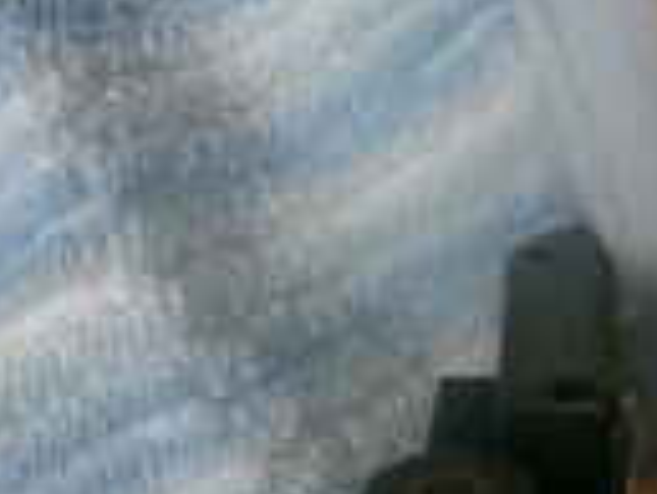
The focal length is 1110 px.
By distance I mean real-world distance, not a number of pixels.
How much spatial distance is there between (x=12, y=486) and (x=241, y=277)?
0.027 m

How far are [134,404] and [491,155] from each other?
37mm

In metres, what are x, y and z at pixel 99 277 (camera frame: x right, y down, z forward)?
(-0.019, 0.003, 0.098)

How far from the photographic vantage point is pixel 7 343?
102 millimetres

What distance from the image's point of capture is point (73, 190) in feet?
0.323

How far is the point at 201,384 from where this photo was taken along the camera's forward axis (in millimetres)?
96

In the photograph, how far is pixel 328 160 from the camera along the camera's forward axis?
9.8 centimetres

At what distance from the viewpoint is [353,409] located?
0.317ft

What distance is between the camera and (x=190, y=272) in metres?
0.098

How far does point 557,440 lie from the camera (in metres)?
0.073

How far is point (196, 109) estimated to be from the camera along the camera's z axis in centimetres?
10.0

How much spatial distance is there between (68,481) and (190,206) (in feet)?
0.085

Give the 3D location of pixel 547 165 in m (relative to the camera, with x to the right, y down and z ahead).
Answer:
(0.019, -0.007, 0.093)

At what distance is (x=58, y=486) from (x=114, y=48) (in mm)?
38

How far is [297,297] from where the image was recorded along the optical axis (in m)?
0.098

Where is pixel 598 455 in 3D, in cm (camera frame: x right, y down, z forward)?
(1.8, 1.4, 7.2)
